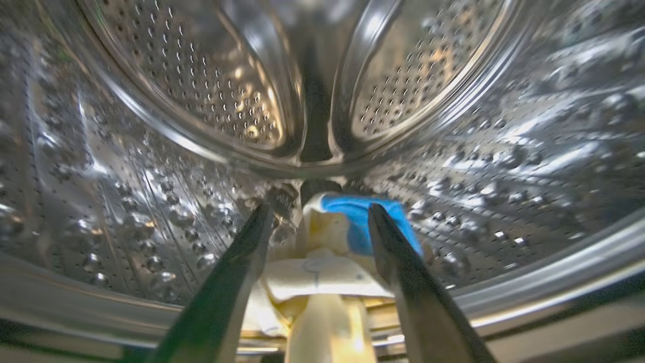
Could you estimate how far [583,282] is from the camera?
4.04 inches

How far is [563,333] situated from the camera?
10.0 centimetres

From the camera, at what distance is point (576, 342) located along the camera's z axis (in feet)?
0.313

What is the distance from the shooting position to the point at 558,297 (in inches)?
4.19

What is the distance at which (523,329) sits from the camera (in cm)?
11.1

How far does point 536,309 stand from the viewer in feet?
0.360

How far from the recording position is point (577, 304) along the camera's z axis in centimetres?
10.1
